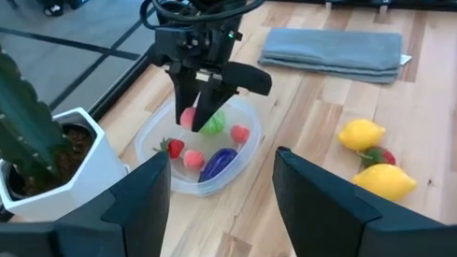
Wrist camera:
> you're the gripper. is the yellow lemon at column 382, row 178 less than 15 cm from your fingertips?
no
